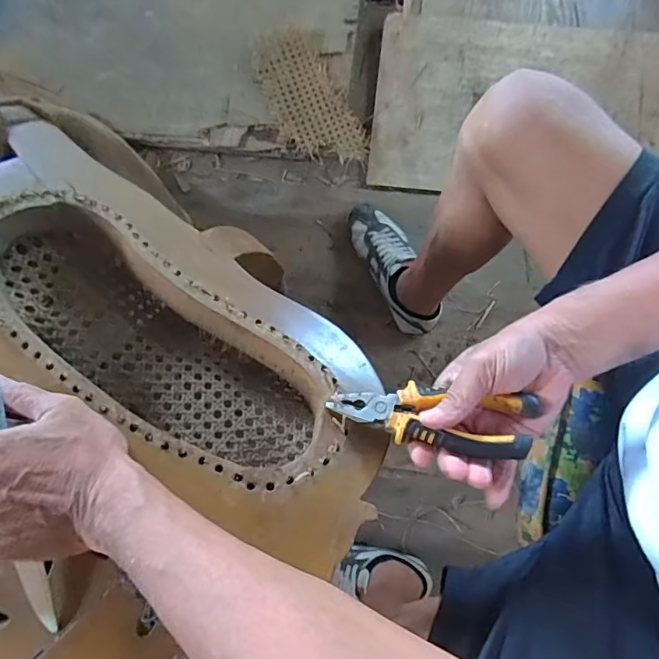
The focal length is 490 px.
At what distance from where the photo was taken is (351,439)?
40.0 cm

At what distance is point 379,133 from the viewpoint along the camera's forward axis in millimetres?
1009

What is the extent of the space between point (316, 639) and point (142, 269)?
353 millimetres

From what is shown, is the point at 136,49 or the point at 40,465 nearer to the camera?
the point at 40,465

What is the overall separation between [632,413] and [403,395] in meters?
0.219

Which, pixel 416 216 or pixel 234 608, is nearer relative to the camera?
pixel 234 608

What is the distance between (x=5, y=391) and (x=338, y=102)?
866 mm

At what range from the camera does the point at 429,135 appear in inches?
39.55

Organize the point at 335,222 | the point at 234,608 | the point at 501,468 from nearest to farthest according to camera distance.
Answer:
the point at 234,608
the point at 501,468
the point at 335,222

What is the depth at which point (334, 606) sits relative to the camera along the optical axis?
9.04 inches

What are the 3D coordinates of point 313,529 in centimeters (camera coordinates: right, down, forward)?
(-1.2, 15.0, 36.3)

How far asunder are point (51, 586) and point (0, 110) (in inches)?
17.95

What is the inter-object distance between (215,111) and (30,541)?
3.019 feet

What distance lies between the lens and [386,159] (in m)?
0.999

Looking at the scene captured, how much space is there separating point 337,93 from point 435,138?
0.727ft

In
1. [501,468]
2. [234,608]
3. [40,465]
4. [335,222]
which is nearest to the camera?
[234,608]

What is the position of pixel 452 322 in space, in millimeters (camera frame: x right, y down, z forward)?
(242, -13, 953)

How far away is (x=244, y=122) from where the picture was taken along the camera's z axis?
1.016m

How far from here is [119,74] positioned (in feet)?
3.487

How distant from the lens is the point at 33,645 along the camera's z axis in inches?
12.96

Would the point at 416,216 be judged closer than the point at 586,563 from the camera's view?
No

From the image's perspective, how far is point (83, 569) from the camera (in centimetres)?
33.5

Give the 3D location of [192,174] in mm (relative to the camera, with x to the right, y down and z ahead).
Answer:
(-286, -322, 1014)
